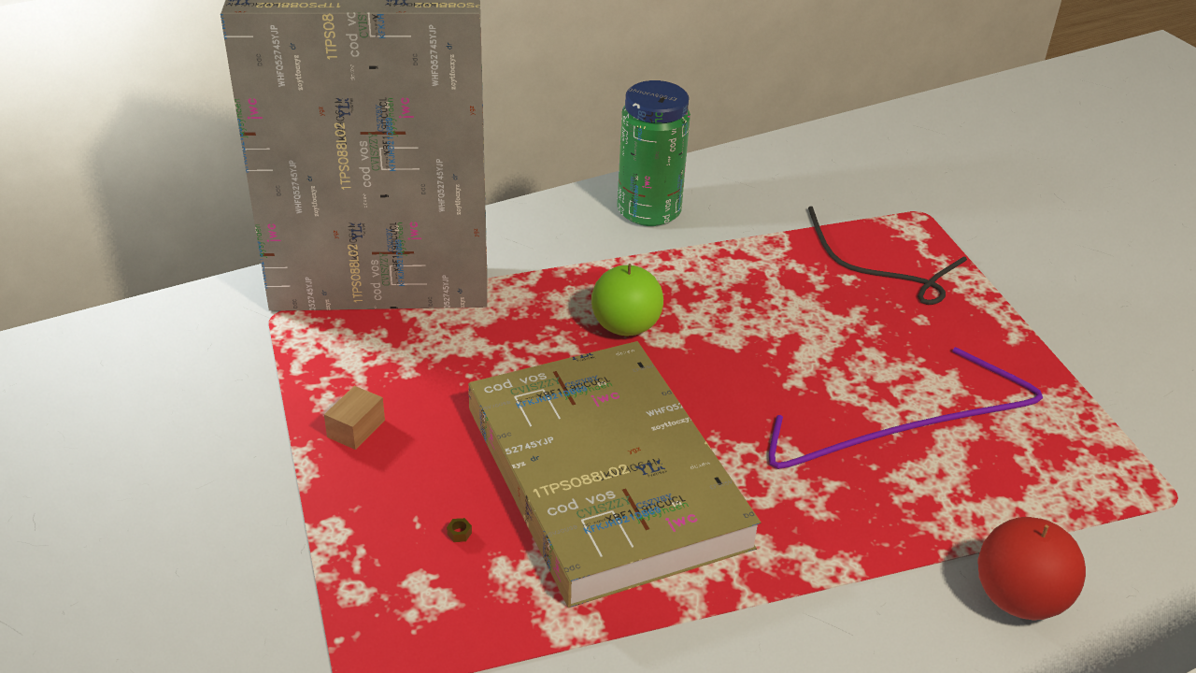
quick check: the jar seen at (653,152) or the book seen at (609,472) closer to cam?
book
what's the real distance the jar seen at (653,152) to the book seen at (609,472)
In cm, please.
37.5
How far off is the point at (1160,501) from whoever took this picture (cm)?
101.3
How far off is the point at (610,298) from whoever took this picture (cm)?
111.2
